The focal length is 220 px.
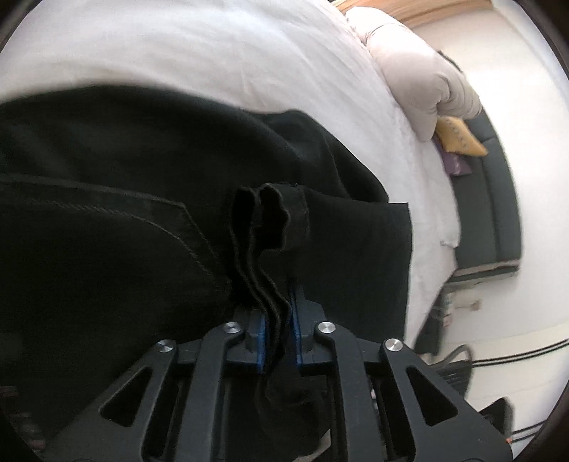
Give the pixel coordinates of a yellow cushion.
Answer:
(459, 137)

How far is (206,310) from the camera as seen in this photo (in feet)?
0.323

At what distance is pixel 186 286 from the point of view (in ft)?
0.306

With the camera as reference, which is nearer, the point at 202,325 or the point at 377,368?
the point at 377,368

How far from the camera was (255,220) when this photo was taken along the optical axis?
0.114 metres

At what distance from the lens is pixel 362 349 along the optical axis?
0.226 ft

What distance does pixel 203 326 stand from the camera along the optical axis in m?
0.097

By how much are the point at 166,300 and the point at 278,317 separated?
0.054 m

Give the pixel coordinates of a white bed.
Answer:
[213, 46]

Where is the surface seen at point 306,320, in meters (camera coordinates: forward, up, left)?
(0.085, -0.036, -0.011)

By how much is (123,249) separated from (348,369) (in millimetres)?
93

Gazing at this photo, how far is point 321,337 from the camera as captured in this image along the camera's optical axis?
73 millimetres

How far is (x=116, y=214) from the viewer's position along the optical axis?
0.072 m

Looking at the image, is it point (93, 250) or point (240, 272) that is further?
point (240, 272)

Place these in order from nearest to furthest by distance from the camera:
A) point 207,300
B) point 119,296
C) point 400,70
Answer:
point 119,296
point 207,300
point 400,70

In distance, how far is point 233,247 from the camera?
0.114 meters

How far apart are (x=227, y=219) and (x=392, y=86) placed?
106.1cm

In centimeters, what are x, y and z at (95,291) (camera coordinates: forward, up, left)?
(6.3, -2.4, 7.5)

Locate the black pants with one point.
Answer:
(125,185)

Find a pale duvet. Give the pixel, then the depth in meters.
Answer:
[420,71], 0.601 meters
